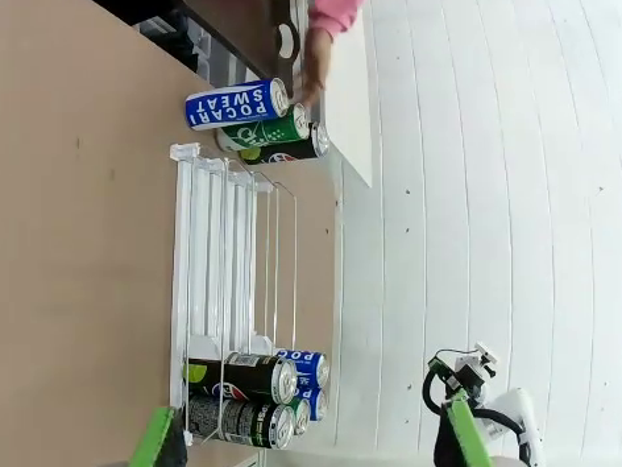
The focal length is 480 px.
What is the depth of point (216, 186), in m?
0.69
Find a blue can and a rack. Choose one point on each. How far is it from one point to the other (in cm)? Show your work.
Blue can: at (312, 366), depth ≈ 68.3 cm
Rack: at (219, 193), depth ≈ 69.5 cm
Gap in the image plane ≈ 28.9 cm
Depth gap = 69.5 - 68.3 = 1.2 cm
Straight-line distance = √(gap in the image plane² + depth gap²) = √(28.9² + 1.2²) = 28.9 cm
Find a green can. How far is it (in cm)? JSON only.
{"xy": [286, 128], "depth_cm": 63.1}
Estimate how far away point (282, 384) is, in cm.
54.7
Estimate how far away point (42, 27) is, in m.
0.40
